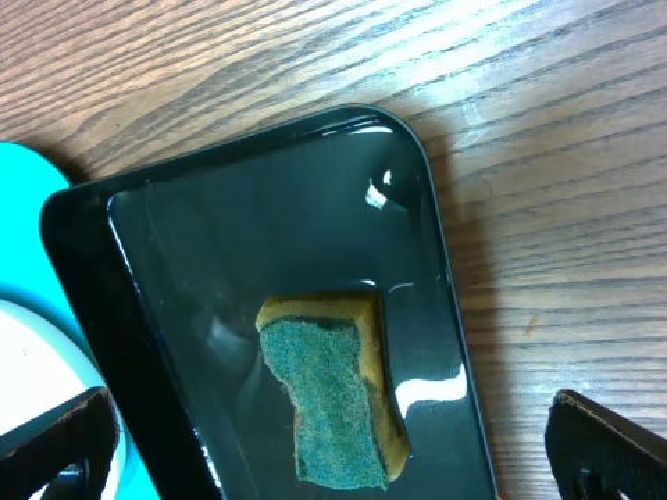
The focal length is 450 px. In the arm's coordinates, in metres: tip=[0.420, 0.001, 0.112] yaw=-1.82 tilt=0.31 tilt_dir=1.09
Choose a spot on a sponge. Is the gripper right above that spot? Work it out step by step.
Sponge: at (334, 389)
Spot straight below the gripper: (408, 241)
Gap right in the image ≈ -0.024 m
Gap up in the image ≈ -0.063 m
Image right, in the arm's axes = (cos(yaw), sin(yaw)) = (cos(-1.82), sin(-1.82)) = (-0.247, -0.969)
Image up, in the arm's axes = (-sin(yaw), cos(yaw)) = (0.969, -0.247)
Move = gap right · image right + gap up · image up = -0.024 · (-0.247, -0.969) + (-0.063) · (0.969, -0.247) = (-0.055, 0.039) m
Target = tip + move = (0.420, 0.001) + (-0.055, 0.039) = (0.365, 0.040) m
Distance to move = √((-0.055)² + 0.039²) = 0.067 m
Lined up (within 0.02 m)? 0.067 ≥ 0.02, so no
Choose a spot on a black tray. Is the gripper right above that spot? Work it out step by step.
Black tray: at (196, 250)
Spot straight below the gripper: (408, 241)
Gap right in the image ≈ -0.108 m
Gap up in the image ≈ -0.017 m
Image right, in the arm's axes = (cos(yaw), sin(yaw)) = (cos(-1.82), sin(-1.82)) = (-0.247, -0.969)
Image up, in the arm's axes = (-sin(yaw), cos(yaw)) = (0.969, -0.247)
Move = gap right · image right + gap up · image up = -0.108 · (-0.247, -0.969) + (-0.017) · (0.969, -0.247) = (0.010, 0.109) m
Target = tip + move = (0.420, 0.001) + (0.010, 0.109) = (0.430, 0.110) m
Distance to move = √(0.010² + 0.109²) = 0.109 m
Lined up (within 0.02 m)? 0.109 ≥ 0.02, so no
